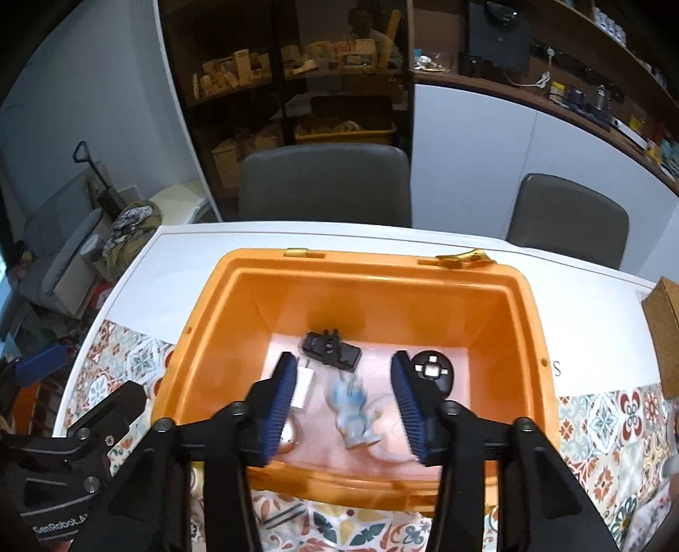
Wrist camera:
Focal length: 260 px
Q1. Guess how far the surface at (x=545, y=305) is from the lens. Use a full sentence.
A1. The depth of the surface at (x=545, y=305) is 0.338 meters.

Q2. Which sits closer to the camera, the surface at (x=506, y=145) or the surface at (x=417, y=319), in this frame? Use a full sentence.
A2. In the depth comparison of the surface at (x=506, y=145) and the surface at (x=417, y=319), the closer one is the surface at (x=417, y=319).

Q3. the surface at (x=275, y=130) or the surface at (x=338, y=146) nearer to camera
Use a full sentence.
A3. Between the surface at (x=275, y=130) and the surface at (x=338, y=146), the one that comes first in depth is the surface at (x=338, y=146).

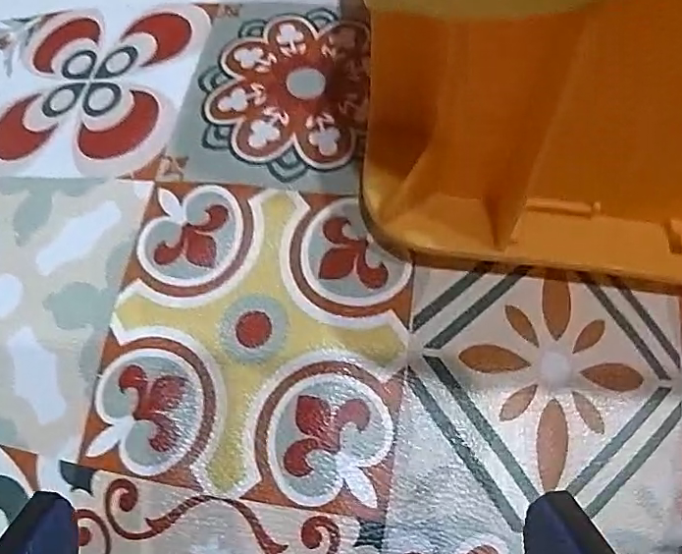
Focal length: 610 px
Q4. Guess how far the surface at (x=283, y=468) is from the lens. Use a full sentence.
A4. The depth of the surface at (x=283, y=468) is 0.161 meters.

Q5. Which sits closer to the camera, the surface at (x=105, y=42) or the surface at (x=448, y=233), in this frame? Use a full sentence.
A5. In the depth comparison of the surface at (x=105, y=42) and the surface at (x=448, y=233), the closer one is the surface at (x=448, y=233).

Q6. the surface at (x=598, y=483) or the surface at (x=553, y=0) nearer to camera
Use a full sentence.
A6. Between the surface at (x=598, y=483) and the surface at (x=553, y=0), the one that comes first in depth is the surface at (x=553, y=0).

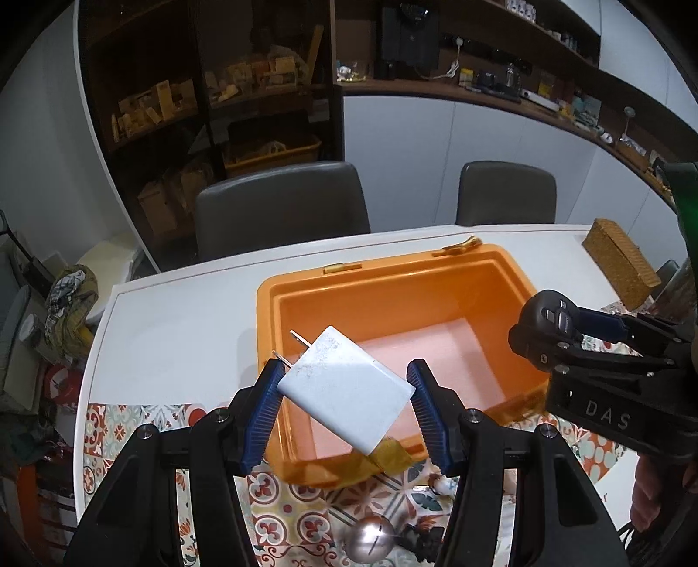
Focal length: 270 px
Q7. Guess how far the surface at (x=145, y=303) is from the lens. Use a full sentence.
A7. The depth of the surface at (x=145, y=303) is 0.434 meters.

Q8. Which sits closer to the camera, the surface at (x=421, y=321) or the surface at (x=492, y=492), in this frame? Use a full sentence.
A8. In the depth comparison of the surface at (x=421, y=321) and the surface at (x=492, y=492), the closer one is the surface at (x=492, y=492).

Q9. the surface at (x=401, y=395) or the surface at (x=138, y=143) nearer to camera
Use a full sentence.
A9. Between the surface at (x=401, y=395) and the surface at (x=138, y=143), the one that comes first in depth is the surface at (x=401, y=395).

